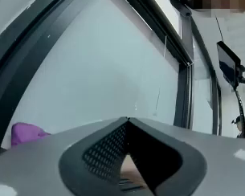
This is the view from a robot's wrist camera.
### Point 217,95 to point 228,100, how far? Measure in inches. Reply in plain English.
The segment joining point 217,95 and point 228,100 has a length of 46.1 in.

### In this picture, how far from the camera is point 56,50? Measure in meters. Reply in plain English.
Point 56,50 sits 0.290 m from the camera.

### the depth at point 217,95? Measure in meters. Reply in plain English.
The distance from the camera to point 217,95 is 2.222 m.

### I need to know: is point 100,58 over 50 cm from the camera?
no

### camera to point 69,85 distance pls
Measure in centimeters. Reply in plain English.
The distance between the lens and point 69,85 is 32.5 cm.

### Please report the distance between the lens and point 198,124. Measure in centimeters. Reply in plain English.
The range from the camera to point 198,124 is 131.5 cm.

